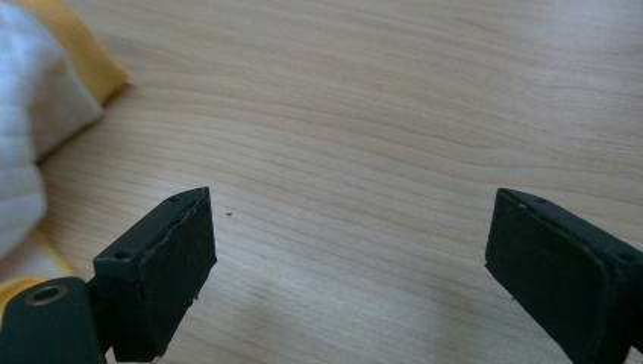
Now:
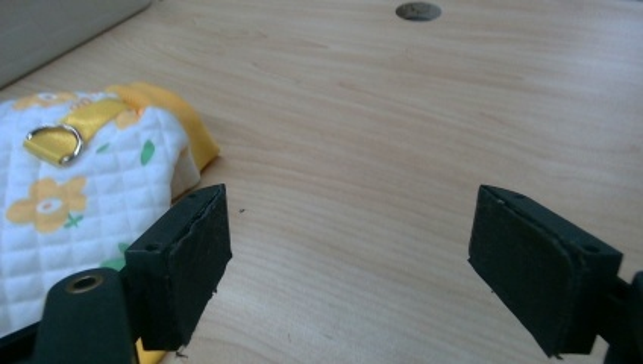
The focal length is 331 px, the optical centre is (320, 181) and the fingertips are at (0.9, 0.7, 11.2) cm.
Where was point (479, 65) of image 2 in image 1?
out of view
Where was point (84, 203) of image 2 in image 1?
out of view
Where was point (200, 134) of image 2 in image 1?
[90, 48]
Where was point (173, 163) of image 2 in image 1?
[30, 77]
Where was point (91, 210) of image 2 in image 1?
out of view
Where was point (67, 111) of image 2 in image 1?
out of view
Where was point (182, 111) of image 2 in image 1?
[53, 13]
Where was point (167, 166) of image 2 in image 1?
[16, 80]
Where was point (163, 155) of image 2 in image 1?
[8, 65]
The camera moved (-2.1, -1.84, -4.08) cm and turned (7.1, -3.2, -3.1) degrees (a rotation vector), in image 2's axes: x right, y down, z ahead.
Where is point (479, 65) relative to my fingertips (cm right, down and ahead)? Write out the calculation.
In image 1: out of view, so can't triangulate
Depth by eye ≈ 28.4 cm
Right of the camera ≈ 13.8 cm
Down from the camera ≈ -10.0 cm
From the fingertips = (right, down, depth) - fingertips = (13.8, -10.0, 28.4) - (0.9, 0.7, 11.2) = (12.9, -10.7, 17.2) cm
Between the fingers? no
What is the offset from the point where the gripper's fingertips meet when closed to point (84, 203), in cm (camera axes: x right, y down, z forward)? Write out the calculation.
In image 1: out of view, so can't triangulate
Depth by eye ≈ 14.9 cm
Right of the camera ≈ -10.8 cm
Down from the camera ≈ 1.0 cm
From the fingertips = (right, down, depth) - fingertips = (-10.8, 1.0, 14.9) - (0.9, 0.7, 11.2) = (-11.7, 0.3, 3.7) cm
Between the fingers? no
